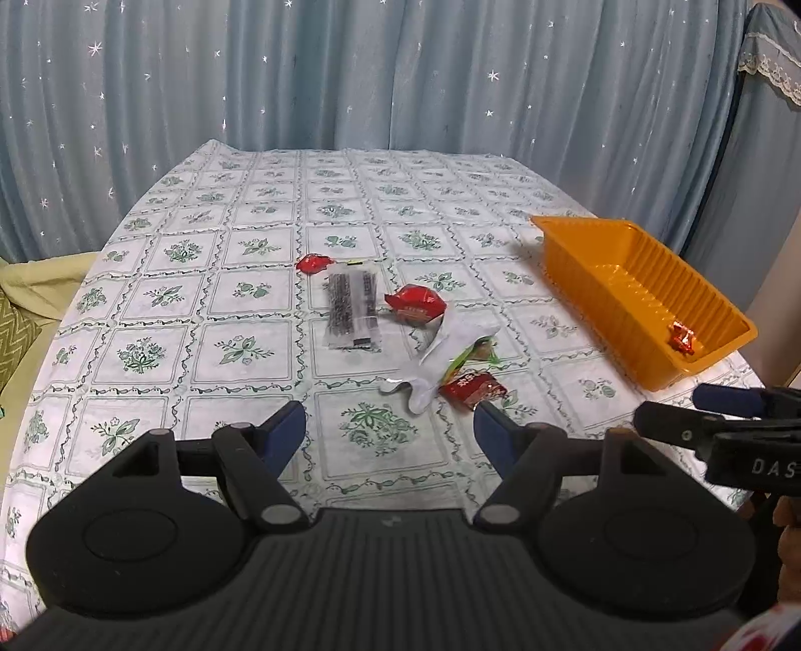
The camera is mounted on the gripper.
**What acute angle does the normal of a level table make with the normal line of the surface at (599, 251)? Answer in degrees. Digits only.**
73

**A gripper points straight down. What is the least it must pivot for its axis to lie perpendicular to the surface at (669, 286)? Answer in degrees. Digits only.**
77

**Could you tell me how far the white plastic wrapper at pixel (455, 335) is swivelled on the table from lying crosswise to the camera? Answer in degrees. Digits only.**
48

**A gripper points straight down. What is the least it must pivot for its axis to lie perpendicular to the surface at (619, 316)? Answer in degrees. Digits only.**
69

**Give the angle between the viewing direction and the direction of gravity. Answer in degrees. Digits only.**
48

